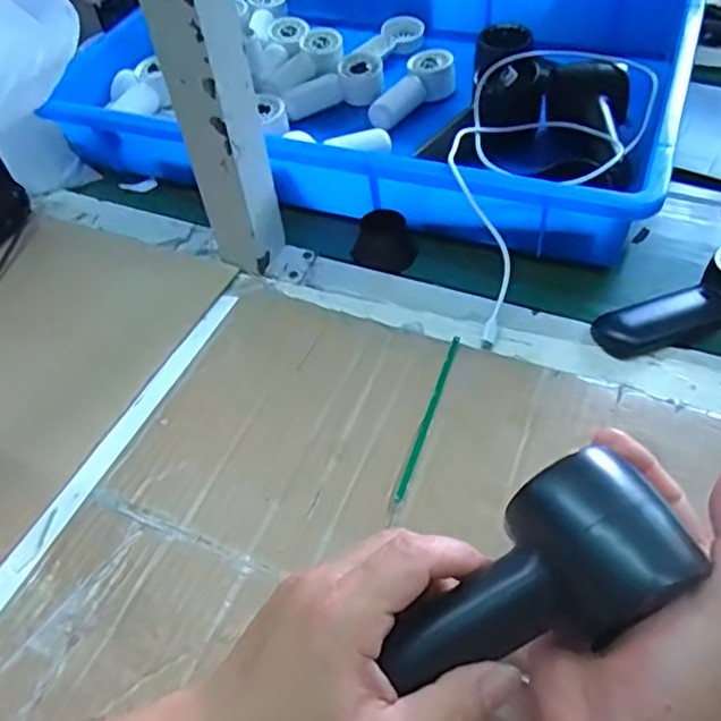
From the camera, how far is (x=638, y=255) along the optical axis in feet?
1.702

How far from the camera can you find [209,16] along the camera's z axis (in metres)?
0.377

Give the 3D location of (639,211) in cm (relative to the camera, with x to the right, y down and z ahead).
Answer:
(19.6, -10.4, 45.0)

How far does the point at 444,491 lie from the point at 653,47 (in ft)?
1.842

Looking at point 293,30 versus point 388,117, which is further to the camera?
point 293,30

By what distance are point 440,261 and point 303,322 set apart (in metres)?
0.135

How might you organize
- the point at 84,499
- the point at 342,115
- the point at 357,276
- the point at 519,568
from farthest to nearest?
the point at 342,115, the point at 357,276, the point at 84,499, the point at 519,568

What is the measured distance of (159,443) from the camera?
1.372 feet

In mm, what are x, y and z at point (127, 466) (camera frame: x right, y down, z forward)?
(-149, 68, 411)

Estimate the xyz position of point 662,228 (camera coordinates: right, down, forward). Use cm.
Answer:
(24.9, -10.9, 53.0)

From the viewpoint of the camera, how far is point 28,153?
602 millimetres

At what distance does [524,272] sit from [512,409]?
136 mm

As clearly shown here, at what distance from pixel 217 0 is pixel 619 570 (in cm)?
36.8

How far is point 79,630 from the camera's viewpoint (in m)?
0.349

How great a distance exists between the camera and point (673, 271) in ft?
1.666

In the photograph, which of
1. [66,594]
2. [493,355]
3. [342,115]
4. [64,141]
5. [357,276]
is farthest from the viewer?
[342,115]

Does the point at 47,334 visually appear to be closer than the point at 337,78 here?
Yes

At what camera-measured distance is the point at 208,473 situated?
401 mm

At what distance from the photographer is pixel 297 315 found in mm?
483

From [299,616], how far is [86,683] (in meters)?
0.154

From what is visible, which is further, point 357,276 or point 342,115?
point 342,115

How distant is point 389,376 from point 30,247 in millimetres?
348

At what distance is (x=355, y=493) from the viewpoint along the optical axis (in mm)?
387
